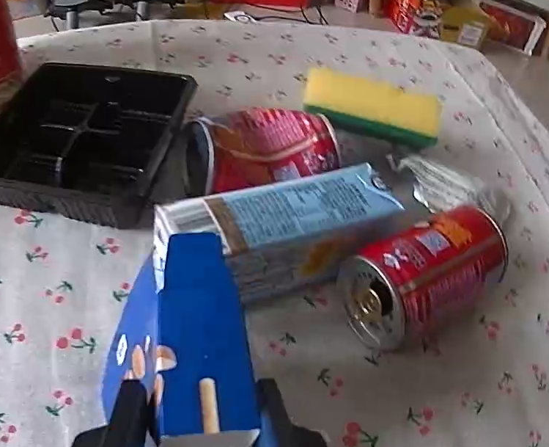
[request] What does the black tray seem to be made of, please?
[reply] Thin plastic
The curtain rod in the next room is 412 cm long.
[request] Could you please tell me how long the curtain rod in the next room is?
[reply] The curtain rod in the next room is 412 cm long.
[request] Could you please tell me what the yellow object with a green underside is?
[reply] A sponge
[request] What is the true 3D distance from the red can at (426,274) to the spot at (193,333) in centimeters? Round it.
[reply] ~12 cm
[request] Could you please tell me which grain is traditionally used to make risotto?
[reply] Rice
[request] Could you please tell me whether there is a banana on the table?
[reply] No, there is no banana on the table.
